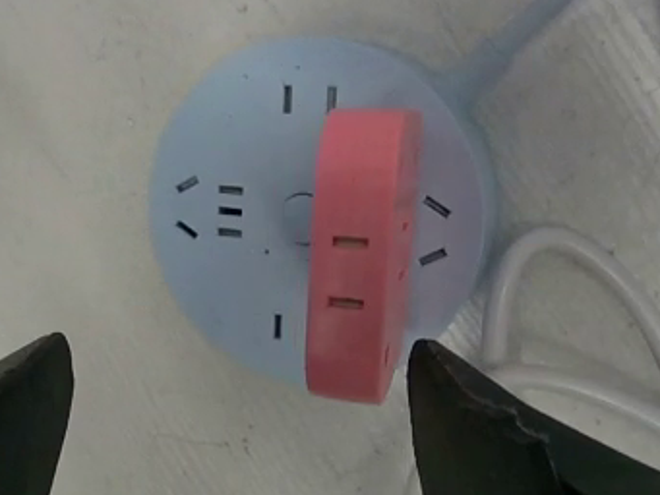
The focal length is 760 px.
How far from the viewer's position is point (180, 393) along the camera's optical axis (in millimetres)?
272

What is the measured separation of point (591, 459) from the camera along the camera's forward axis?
0.090 meters

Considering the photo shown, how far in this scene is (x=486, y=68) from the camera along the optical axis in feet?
0.728

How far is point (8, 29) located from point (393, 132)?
180 mm

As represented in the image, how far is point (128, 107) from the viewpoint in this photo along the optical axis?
258mm

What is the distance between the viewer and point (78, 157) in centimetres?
26.7

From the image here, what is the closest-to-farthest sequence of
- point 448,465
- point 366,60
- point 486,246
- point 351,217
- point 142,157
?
point 448,465 < point 351,217 < point 366,60 < point 486,246 < point 142,157

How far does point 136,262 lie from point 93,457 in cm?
8.4

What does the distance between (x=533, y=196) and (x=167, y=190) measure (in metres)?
0.108

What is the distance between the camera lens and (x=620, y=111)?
0.214 metres

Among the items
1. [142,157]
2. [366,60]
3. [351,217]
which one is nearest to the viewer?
[351,217]

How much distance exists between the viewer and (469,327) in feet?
0.778

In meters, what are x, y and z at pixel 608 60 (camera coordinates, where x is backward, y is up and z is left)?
(-0.213, 0.051, -0.075)

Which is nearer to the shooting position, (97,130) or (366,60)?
(366,60)

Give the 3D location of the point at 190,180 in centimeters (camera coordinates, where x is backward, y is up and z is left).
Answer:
(-22.4, 2.0, 4.2)

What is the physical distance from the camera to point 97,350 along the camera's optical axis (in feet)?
0.916

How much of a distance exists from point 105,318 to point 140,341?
16 millimetres

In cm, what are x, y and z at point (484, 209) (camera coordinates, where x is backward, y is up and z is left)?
(-20.6, 1.0, -4.1)

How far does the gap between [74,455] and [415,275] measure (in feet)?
0.551

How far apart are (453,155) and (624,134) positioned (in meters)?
0.051

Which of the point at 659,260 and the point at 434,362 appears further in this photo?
the point at 659,260

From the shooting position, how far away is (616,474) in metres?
0.085
